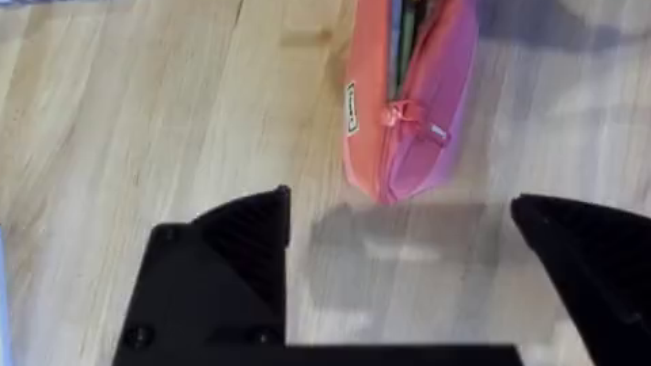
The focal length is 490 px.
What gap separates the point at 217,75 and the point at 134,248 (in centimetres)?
16.9

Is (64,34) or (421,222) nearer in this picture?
(421,222)

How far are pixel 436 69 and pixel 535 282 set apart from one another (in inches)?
6.60

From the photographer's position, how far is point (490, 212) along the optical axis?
0.371 meters

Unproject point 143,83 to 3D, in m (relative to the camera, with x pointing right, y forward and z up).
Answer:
(-0.169, 0.445, 0.092)

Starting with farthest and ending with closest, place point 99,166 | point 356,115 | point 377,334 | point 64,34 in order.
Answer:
point 64,34 > point 99,166 > point 377,334 > point 356,115

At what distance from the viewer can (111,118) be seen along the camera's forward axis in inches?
17.58

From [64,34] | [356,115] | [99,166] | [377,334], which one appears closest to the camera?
[356,115]

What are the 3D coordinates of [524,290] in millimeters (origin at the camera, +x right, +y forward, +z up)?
(139, 360, -76)

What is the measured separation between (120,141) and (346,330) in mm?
261

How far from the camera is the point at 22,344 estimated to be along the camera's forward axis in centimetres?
43.3

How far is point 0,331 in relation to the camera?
43.0 centimetres

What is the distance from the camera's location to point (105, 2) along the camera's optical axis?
0.466m

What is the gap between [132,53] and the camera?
45.2 cm

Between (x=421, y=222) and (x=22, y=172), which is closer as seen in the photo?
(x=421, y=222)

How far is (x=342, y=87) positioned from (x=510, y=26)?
0.443 feet

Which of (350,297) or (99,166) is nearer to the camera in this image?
(350,297)

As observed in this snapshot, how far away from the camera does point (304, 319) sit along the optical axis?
1.267ft

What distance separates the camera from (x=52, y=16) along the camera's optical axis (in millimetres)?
477

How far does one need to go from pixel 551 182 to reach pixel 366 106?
0.147 m

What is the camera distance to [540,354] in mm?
352

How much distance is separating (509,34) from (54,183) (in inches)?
16.36

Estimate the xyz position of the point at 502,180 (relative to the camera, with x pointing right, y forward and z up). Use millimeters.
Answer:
(129, 372, 2)
